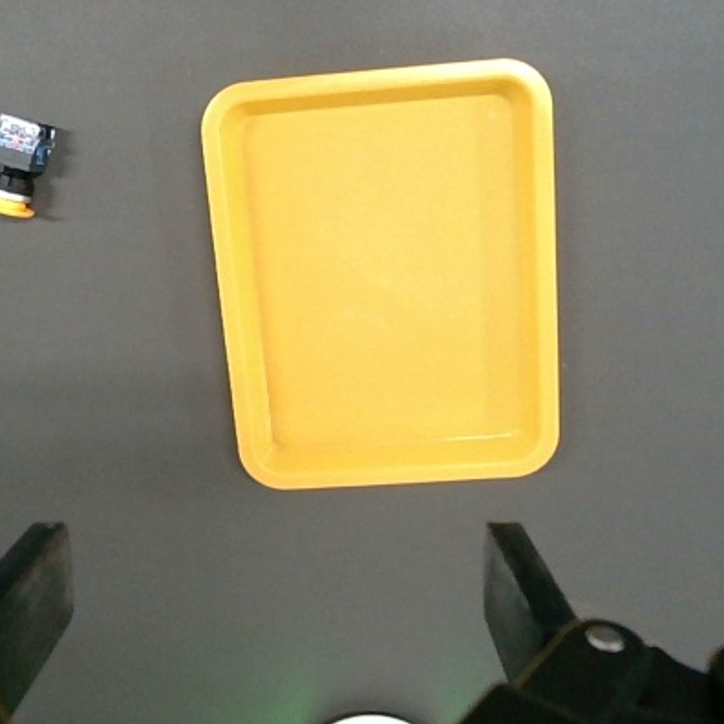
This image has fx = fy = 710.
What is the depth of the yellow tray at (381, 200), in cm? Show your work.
Real size ≈ 33.3 cm
Opposite edges: (374, 71), (398, 482)
Size in the image = √((398 − 374)² + (482 − 71)²) = 412 px
Distance from the camera = focal length × real size ÷ size in the image = 710 × 33.3 ÷ 412 = 57.4 cm
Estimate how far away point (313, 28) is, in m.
0.549
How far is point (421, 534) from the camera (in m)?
0.630
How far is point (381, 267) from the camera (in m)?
0.581
